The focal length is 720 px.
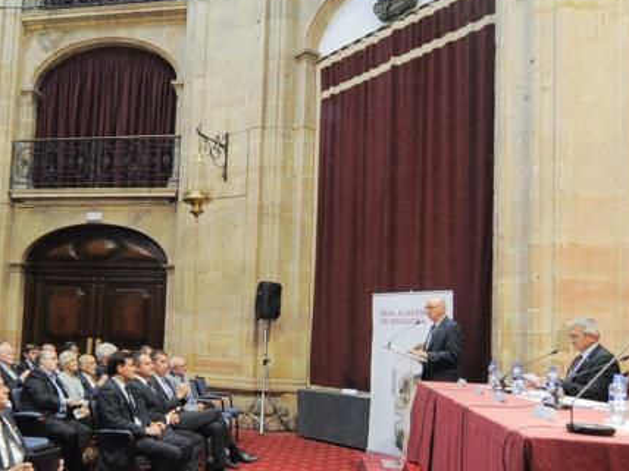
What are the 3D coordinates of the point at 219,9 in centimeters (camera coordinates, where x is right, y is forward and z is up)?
(-140, 1041, 318)

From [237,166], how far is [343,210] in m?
1.67

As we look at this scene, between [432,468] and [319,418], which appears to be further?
[319,418]

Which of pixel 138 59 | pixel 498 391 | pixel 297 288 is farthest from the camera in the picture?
pixel 138 59

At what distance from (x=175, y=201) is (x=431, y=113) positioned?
159 inches

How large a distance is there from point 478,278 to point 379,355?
128cm

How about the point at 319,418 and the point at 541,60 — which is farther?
the point at 319,418

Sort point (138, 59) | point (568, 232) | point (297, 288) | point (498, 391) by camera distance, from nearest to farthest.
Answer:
point (498, 391), point (568, 232), point (297, 288), point (138, 59)

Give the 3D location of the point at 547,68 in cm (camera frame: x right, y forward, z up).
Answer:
(175, 607, 127)

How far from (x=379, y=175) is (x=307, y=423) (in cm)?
309

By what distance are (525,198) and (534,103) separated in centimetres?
74

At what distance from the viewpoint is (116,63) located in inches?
441

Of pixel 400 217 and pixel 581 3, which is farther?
pixel 400 217

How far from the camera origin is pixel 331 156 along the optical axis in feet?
30.8

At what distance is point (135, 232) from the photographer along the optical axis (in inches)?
414

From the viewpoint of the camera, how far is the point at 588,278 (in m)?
5.77

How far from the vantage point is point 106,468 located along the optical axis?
16.1ft

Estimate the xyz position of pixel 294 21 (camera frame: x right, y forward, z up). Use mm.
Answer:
(-328, 9977, 2836)

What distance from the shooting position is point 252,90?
9.83 m

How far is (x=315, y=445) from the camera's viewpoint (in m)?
8.26

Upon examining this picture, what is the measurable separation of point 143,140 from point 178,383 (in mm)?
4831

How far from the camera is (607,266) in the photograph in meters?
5.78

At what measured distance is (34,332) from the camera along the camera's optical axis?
34.3 ft
